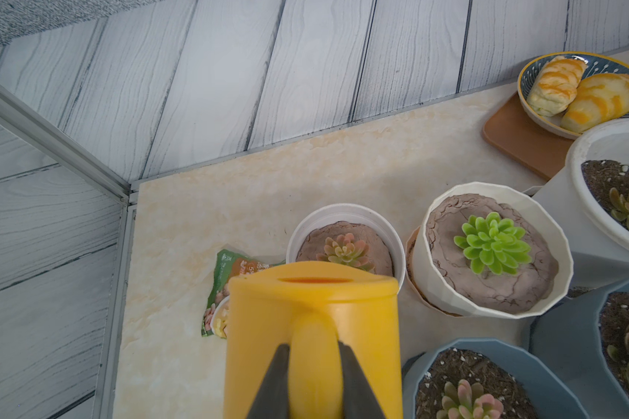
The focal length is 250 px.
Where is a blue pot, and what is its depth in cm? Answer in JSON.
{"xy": [555, 402], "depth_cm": 20.7}
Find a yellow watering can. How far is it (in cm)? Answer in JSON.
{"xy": [314, 361], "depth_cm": 6.9}
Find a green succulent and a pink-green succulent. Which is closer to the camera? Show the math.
Green succulent: pixel (493, 246), depth: about 24.8 cm
Pink-green succulent: pixel (346, 252), depth: about 28.1 cm
Compare the depths: 24.8 < 28.1
Closer to the camera: green succulent
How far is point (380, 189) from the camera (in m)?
0.440
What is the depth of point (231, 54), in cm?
37.5
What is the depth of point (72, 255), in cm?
41.2
